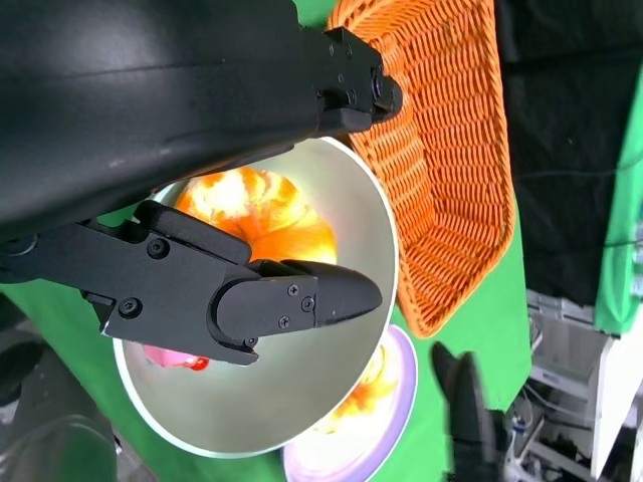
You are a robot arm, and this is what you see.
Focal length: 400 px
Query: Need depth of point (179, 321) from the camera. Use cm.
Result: Around 10.2 centimetres.
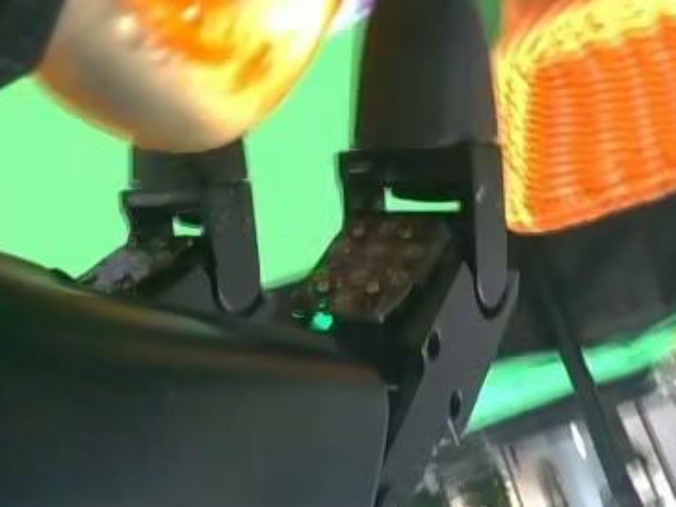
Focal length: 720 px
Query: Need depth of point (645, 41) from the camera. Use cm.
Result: Around 36.1 centimetres.
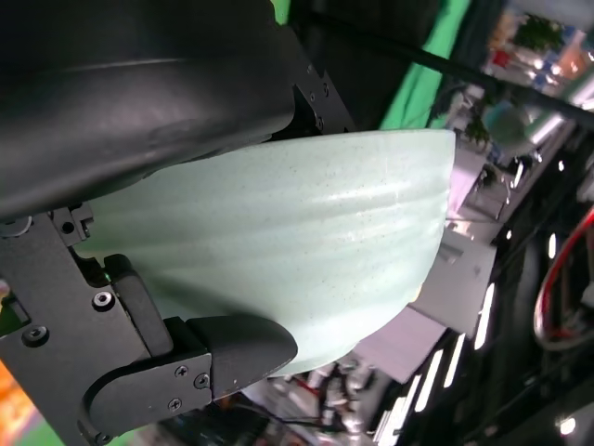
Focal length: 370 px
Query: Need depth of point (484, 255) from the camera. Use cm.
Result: Around 141.1 centimetres.
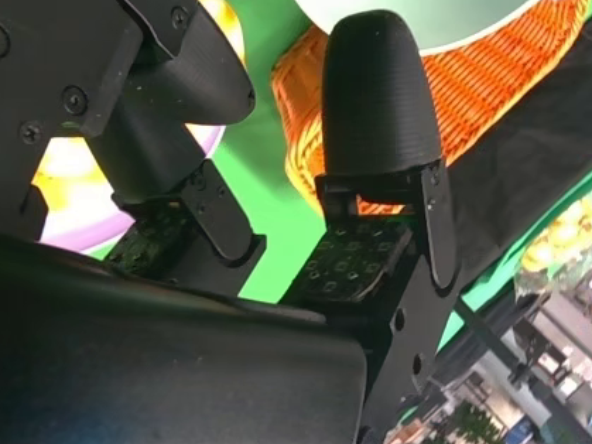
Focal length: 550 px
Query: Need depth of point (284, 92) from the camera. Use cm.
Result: Around 36.0 centimetres.
